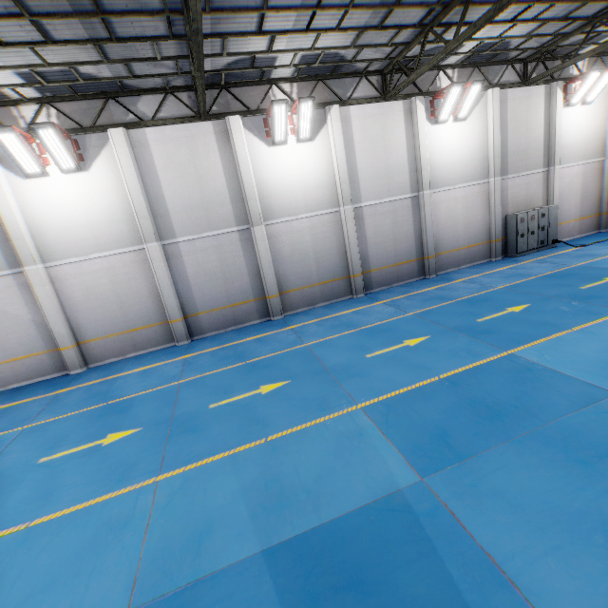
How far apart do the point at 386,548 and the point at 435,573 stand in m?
0.56

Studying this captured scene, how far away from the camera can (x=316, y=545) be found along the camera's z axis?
12.6 feet

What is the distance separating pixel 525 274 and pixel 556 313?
4.79 meters

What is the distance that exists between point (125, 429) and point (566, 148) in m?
23.1

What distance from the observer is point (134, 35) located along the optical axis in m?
7.79

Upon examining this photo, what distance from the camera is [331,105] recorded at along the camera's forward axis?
475 inches

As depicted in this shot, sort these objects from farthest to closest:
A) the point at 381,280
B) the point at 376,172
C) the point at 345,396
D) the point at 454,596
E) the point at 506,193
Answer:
the point at 506,193 → the point at 381,280 → the point at 376,172 → the point at 345,396 → the point at 454,596

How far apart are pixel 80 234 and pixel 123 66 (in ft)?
18.2

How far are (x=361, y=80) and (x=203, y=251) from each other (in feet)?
31.2

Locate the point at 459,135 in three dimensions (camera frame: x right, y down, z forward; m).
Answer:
(7.24, -7.86, 14.16)

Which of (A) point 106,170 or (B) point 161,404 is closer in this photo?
(B) point 161,404

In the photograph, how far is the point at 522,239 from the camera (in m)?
15.7

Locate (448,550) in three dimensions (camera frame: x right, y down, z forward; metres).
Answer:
(1.67, 2.85, 3.51)

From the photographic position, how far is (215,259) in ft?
40.2

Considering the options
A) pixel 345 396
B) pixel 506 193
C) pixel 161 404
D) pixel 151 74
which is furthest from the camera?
pixel 506 193

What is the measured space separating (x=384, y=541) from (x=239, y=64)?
42.5ft

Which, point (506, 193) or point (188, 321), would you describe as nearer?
point (188, 321)

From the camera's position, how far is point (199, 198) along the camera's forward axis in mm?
11633

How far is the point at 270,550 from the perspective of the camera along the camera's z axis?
3.88m

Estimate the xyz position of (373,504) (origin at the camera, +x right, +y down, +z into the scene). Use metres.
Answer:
(0.97, 2.79, 4.21)

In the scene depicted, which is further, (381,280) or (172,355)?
(381,280)

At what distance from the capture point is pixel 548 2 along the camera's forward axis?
9.90 metres

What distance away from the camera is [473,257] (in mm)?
15852
